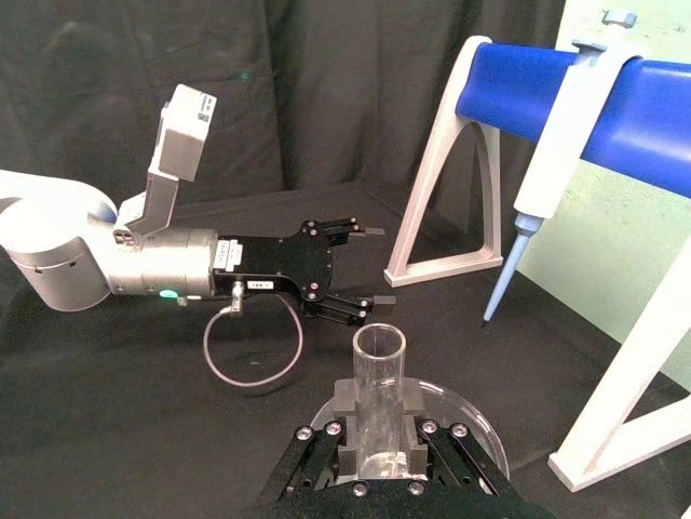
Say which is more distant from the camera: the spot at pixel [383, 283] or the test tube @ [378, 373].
That would be the spot at pixel [383, 283].
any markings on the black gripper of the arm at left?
Yes, it has small white labels with dark print stuck on it.
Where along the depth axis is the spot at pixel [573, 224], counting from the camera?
810 mm from the camera.
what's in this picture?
A lab-style robot setup with a gripper holding a clear tube over a round clear dish, another robot arm on the left, and a pipette hanging on a blue and white stand.
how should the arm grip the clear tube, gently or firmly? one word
Gently
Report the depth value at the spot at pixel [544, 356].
The depth is 431 mm.
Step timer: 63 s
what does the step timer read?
The step timer reads 63 s.
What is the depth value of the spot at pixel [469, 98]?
Depth: 420 mm.
